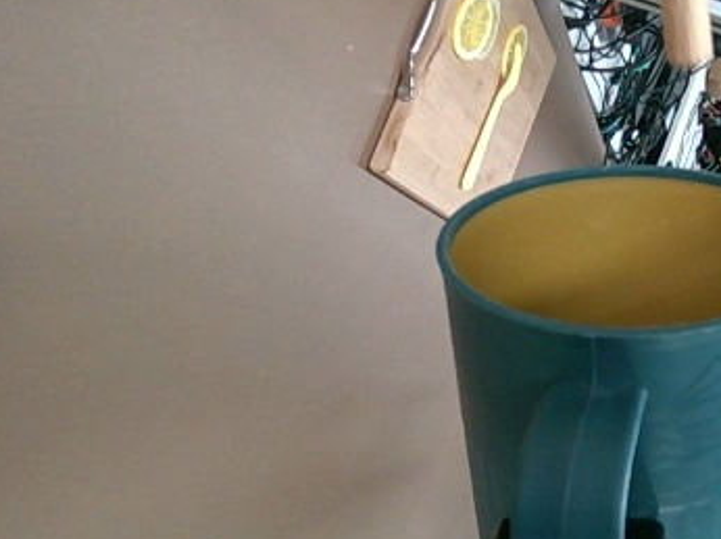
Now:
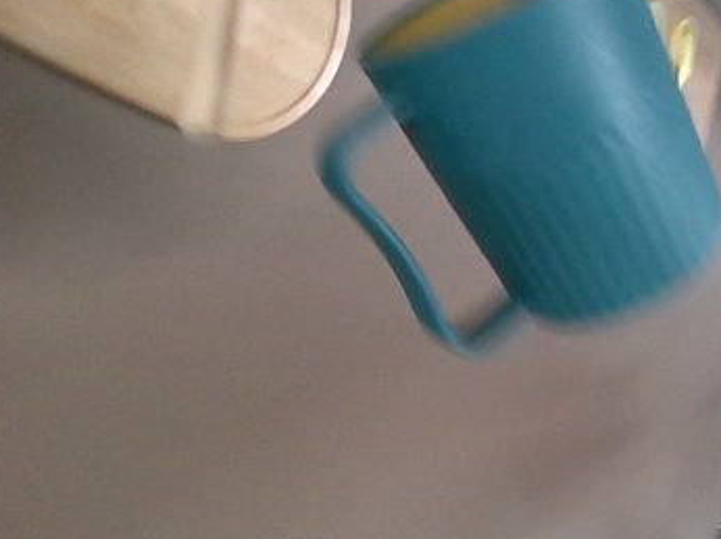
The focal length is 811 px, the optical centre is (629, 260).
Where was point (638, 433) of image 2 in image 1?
[404, 483]
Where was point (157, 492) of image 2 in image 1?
out of view
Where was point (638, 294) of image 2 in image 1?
moved
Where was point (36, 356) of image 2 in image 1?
out of view
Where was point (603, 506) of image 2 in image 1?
out of view
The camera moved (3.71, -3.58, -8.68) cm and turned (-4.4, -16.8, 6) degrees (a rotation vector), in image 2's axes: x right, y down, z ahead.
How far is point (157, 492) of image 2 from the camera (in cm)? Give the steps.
In image 1: out of view, so can't triangulate
Depth by eye ≈ 42.9 cm
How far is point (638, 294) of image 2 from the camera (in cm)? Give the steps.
In image 1: it moved, so can't triangulate
Depth by eye ≈ 24.2 cm
